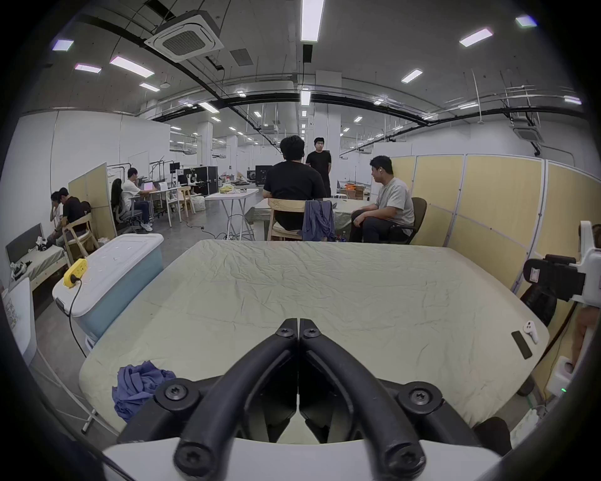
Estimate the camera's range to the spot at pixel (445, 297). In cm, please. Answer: 61.1
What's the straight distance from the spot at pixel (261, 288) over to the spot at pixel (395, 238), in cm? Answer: 131.2
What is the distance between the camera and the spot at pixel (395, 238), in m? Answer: 1.481
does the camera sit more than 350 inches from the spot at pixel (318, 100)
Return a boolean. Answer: False
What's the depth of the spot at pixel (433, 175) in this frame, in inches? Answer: 70.2
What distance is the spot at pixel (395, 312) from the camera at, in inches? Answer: 22.2
